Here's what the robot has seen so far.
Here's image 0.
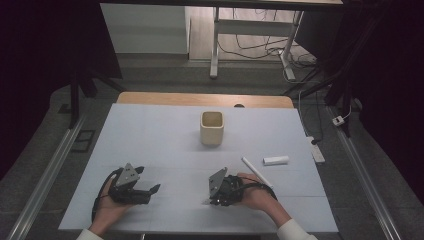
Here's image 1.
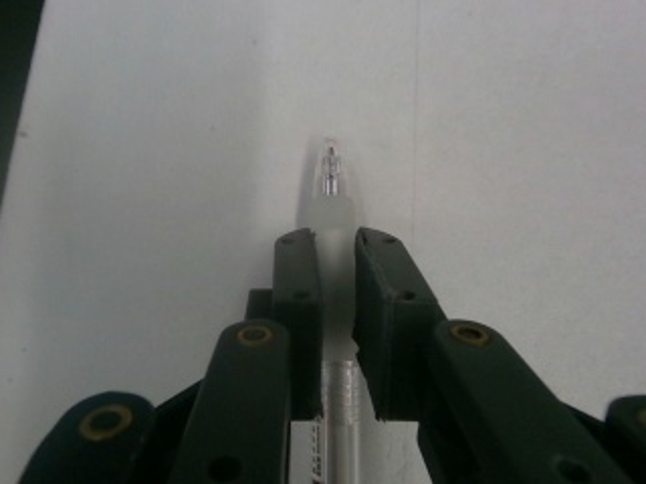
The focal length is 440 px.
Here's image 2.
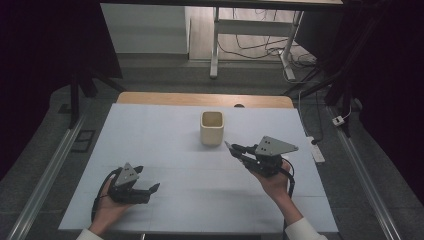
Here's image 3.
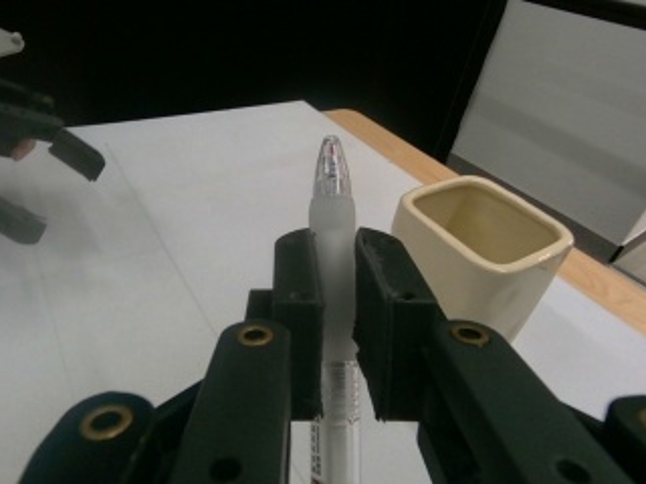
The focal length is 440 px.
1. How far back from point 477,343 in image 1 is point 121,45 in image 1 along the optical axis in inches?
2.1 inches
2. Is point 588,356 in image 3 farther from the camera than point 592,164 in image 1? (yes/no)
yes
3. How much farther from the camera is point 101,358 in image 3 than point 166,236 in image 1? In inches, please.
6.0 inches
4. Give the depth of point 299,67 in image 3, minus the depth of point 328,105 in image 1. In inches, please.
44.6 inches
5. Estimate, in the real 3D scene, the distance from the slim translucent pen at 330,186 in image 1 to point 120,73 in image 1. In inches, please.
2.7 inches
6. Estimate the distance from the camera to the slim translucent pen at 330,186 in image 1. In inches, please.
4.3 inches
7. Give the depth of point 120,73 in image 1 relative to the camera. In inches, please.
4.7 inches
